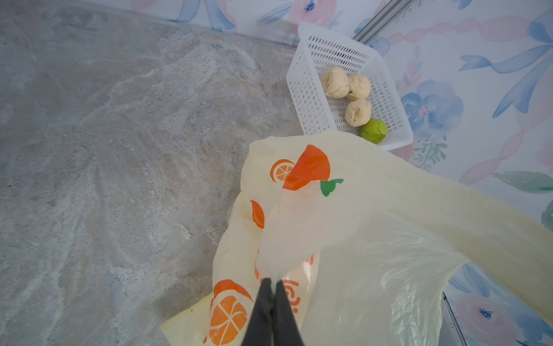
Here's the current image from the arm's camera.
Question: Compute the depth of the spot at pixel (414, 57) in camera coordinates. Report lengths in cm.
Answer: 54.0 cm

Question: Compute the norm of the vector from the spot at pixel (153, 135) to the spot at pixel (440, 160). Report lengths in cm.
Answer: 69.5 cm

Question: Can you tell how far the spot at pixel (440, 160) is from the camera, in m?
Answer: 0.543 m

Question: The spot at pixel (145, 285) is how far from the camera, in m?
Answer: 0.227 m

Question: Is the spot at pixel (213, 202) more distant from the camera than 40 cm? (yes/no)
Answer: No

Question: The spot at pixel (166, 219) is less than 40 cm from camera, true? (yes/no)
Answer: Yes

